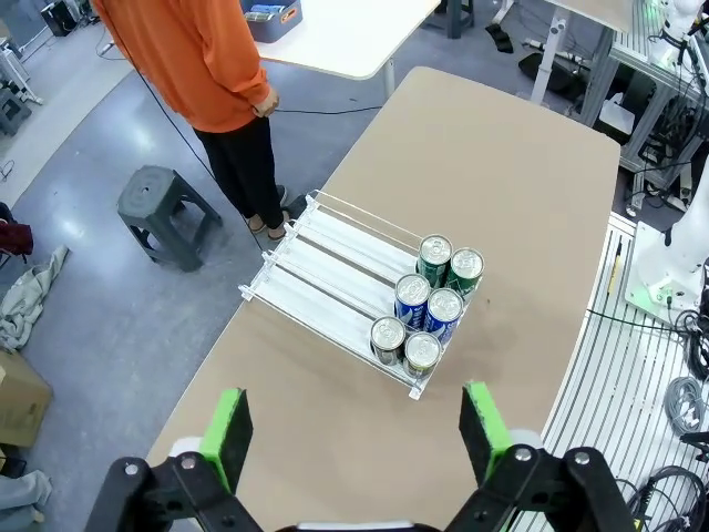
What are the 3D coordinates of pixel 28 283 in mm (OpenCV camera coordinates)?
(-1925, 85, 1767)

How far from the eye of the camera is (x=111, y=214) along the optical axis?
2.040 m

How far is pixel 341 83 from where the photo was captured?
90.31 inches

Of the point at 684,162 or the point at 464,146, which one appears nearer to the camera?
the point at 464,146

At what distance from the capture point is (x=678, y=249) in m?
0.668

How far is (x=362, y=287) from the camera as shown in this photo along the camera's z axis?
0.730m

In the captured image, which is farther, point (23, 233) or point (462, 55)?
point (462, 55)

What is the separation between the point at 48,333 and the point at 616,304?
254.4 cm

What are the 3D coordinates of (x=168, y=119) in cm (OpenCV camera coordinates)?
(-124.6, -99.2, 231.7)

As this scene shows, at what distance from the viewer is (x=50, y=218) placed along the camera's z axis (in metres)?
2.101

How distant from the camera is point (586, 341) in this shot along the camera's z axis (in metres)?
0.780

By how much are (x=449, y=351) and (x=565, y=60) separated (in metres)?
2.659

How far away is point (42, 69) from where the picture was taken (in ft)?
10.184

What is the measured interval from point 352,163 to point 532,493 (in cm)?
83.2

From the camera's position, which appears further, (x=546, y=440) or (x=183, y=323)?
(x=183, y=323)

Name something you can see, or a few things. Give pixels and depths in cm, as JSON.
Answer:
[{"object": "brown desk", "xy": [522, 166], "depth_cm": 82.5}]

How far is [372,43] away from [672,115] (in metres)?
1.903

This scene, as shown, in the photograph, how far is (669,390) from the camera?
2.267 ft
